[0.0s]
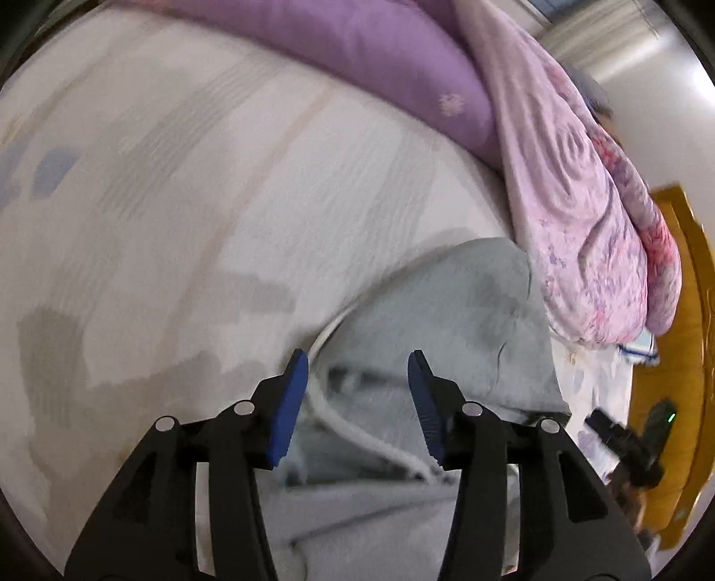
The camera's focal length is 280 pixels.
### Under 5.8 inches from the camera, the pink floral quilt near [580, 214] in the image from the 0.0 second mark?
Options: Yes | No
No

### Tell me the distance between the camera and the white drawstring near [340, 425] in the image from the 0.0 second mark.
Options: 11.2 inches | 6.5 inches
6.5 inches

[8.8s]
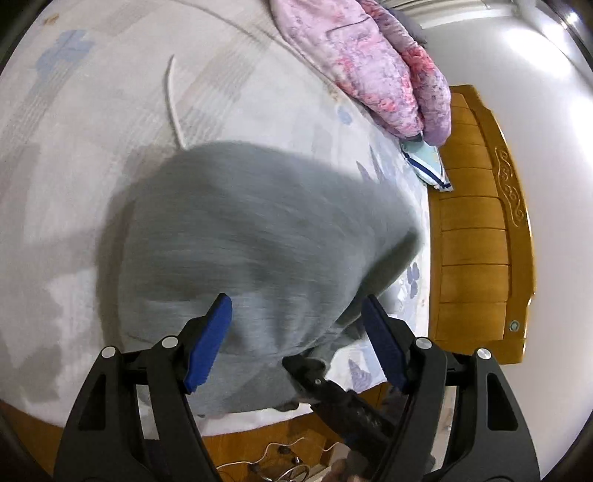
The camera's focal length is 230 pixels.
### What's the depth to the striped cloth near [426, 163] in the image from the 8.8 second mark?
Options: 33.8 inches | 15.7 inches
33.8 inches

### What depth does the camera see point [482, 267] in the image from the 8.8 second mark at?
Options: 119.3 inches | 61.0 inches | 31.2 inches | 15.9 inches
31.2 inches

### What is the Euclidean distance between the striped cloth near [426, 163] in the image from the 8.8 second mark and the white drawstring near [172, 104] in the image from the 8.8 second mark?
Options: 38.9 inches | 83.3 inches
38.9 inches

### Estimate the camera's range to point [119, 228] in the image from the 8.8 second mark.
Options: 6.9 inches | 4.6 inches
6.9 inches

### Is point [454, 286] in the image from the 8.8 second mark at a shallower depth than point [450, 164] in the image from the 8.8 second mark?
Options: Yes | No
Yes

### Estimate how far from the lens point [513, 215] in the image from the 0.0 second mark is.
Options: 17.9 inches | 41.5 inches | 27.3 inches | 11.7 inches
11.7 inches

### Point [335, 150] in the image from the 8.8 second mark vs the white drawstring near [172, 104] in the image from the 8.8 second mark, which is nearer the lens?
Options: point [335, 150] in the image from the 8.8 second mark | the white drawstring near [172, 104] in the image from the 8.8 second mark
the white drawstring near [172, 104] in the image from the 8.8 second mark

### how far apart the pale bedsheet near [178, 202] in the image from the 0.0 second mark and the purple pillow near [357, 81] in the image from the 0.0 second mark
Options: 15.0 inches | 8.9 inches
8.9 inches

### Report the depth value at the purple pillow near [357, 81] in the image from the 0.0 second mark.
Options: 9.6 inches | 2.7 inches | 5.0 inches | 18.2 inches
9.6 inches

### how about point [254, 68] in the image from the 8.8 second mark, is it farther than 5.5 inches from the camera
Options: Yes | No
Yes

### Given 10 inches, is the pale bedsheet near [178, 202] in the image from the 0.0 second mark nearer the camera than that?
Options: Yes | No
Yes

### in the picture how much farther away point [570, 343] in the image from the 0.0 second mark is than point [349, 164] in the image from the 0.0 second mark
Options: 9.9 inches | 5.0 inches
5.0 inches

